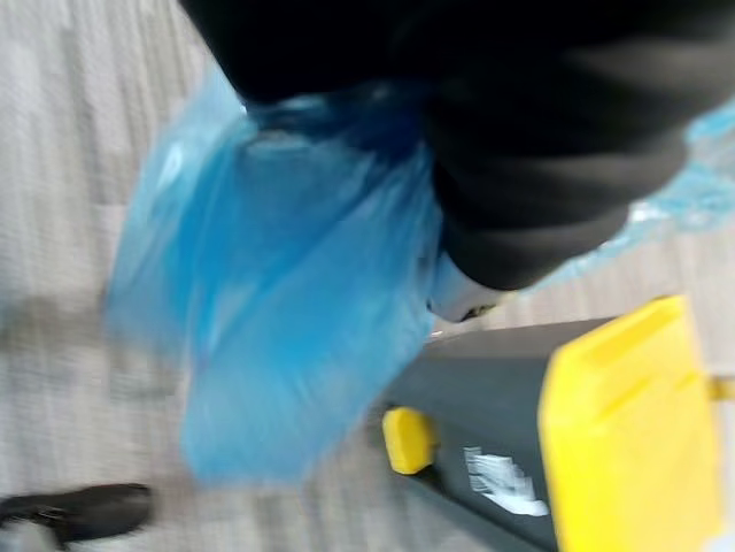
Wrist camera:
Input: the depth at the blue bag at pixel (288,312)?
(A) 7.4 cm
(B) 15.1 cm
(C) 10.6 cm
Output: (C) 10.6 cm
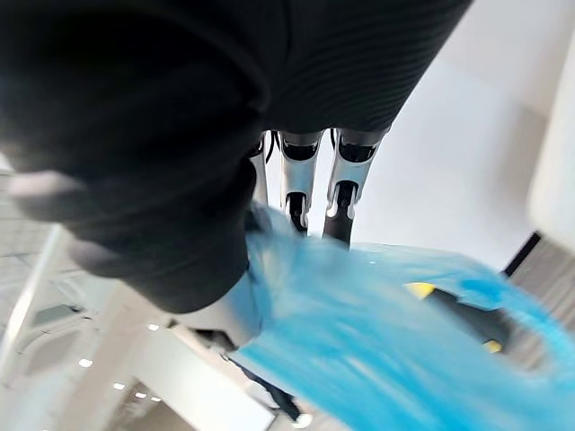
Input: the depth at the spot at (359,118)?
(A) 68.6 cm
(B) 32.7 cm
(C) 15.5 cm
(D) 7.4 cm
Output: (D) 7.4 cm
